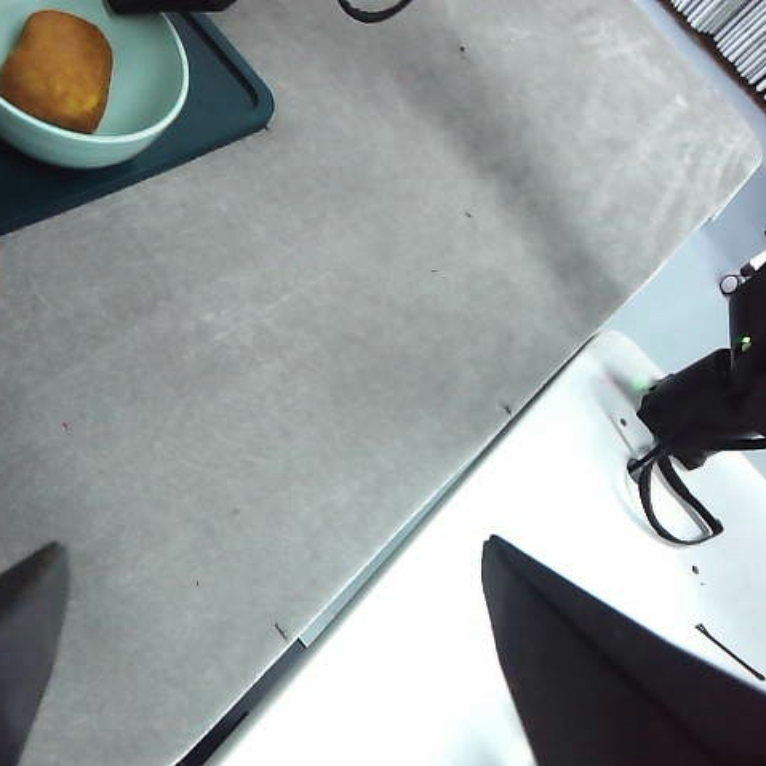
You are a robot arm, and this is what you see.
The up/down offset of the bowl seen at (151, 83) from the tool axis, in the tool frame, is 8.7 cm up.
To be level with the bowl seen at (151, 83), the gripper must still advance 34.4 cm.
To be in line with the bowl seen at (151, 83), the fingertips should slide 7.3 cm left.
